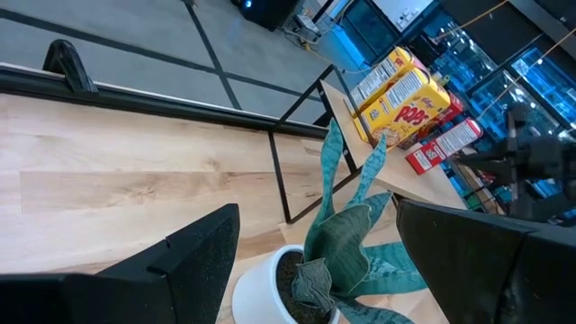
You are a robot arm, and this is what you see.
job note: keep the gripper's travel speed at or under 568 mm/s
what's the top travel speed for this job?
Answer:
568 mm/s
What's the depth to the point at (238, 95)?
Answer:
181.5 centimeters
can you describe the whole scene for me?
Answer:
a tilted view shows a light wood surface with a leafy green plant in a white pot between two dark gripper fingers. behind it is a small wooden shelf with a black metal frame, holding yellow boxes and a red and white container. further back there's a grey tiled floor and some blue-lit glass.
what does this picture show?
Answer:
a gripper's dark fingers on either side of a potted green plant on a wood surface, with a small shelf of packaged goods behind it.
From the camera, how far is the point at (483, 74)?
Answer:
301.6 centimeters
Checking: how far is the plant seen at (337, 243) from my camera right now?
Answer:
23.0 centimeters
